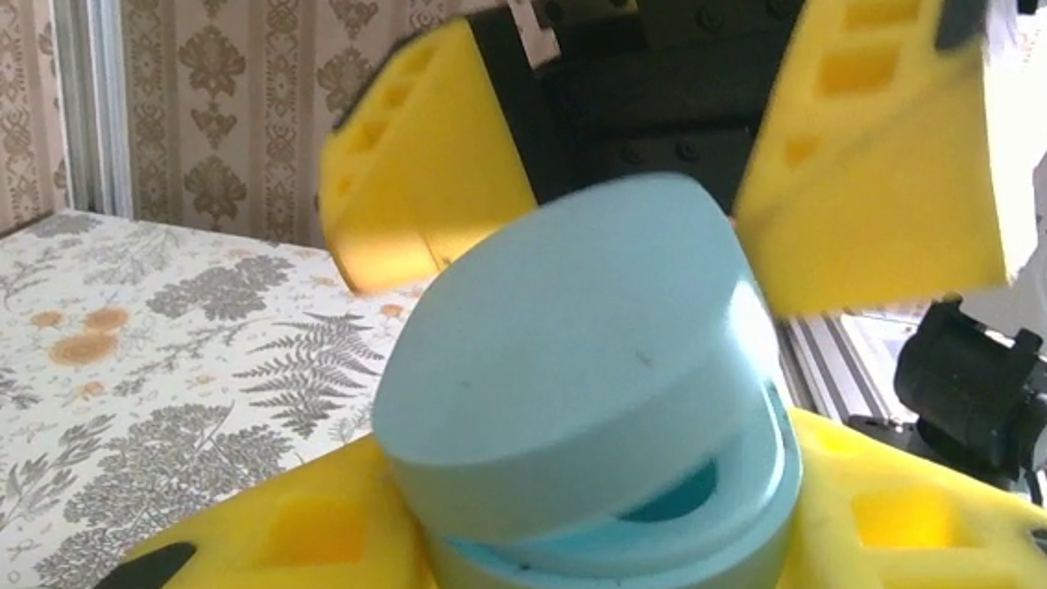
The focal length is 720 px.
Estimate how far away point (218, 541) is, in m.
0.063
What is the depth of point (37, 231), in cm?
65.8
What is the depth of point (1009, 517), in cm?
6.4
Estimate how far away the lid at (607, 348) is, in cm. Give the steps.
Actual span ≈ 3.7 cm
Opposite edges: (388, 454), (752, 278)
Apparent span = √((752 - 388)² + (454 - 278)²) = 404 px
Distance = focal length × actual span / apparent span = 720 × 3.7 / 404 = 6.6 cm
